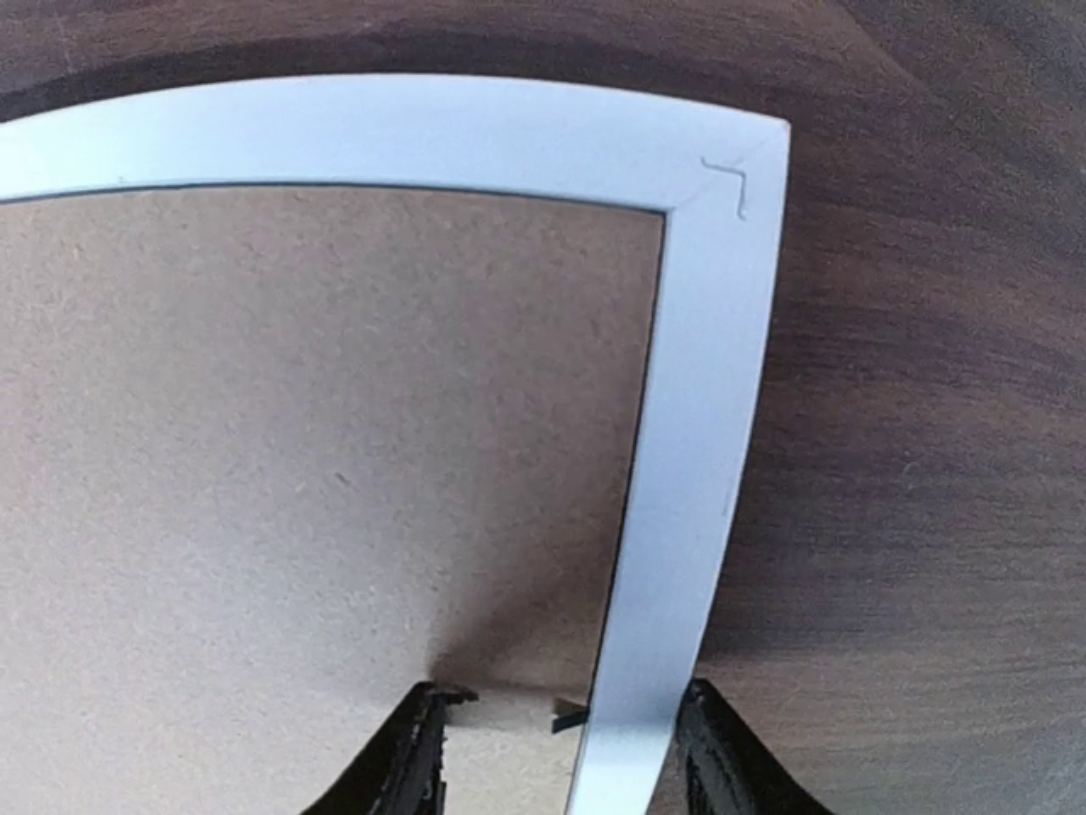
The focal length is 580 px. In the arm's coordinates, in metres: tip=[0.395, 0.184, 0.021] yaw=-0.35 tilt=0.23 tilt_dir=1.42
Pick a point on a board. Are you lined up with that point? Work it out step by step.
Board: pixel (306, 459)
Going straight down, the gripper lands at: (561, 707)
Gap right in the picture: about -0.040 m
Gap up in the picture: about 0.047 m
Picture right, in the arm's axes = (cos(yaw), sin(yaw)) = (cos(-0.35), sin(-0.35)) = (0.939, -0.343)
Picture up, in the arm's axes = (-sin(yaw), cos(yaw)) = (0.343, 0.939)
Move = gap right * picture right + gap up * picture up = -0.040 * (0.939, -0.343) + 0.047 * (0.343, 0.939) = (-0.021, 0.058) m
New position = tip + move = (0.395, 0.184) + (-0.021, 0.058) = (0.374, 0.242) m
Length of the move = sqrt((-0.021)^2 + 0.058^2) = 0.062 m
Lined up (within 0.02 m)? 0.062 >= 0.02, so no
